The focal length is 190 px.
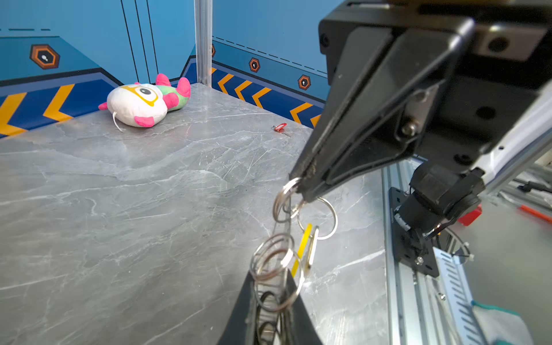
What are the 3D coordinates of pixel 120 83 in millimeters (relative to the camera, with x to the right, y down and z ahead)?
(-418, -225, 544)

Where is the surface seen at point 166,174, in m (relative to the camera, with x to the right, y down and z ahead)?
(-0.197, 0.010, 0.373)

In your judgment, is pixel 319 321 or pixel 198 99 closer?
pixel 319 321

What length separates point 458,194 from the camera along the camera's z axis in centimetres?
29.2

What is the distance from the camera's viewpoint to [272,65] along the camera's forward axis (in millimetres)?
681

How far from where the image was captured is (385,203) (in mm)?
438

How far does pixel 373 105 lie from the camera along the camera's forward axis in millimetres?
82

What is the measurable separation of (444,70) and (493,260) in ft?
1.675

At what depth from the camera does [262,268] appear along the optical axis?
0.276 ft

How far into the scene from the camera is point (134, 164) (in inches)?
14.85

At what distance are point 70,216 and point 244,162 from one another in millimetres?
295

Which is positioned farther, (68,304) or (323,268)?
(323,268)

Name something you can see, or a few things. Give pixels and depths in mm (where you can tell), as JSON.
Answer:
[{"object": "yellow key", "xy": [304, 243]}, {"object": "keyring", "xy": [273, 259]}, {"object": "red key", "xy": [281, 128], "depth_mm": 593}]

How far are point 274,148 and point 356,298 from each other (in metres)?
0.348

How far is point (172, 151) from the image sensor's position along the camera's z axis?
0.428 m

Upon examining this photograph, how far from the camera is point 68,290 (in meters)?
0.218

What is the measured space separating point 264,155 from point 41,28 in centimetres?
50.1

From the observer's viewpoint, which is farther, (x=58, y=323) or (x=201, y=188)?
(x=201, y=188)
